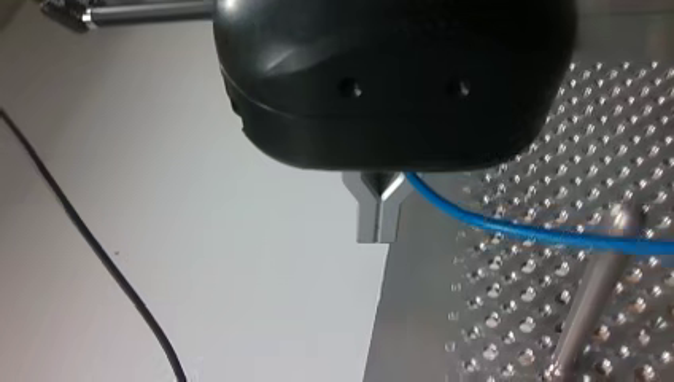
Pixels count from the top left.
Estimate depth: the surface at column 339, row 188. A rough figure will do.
I'd estimate 0.39 m.
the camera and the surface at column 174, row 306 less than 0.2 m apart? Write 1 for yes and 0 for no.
0
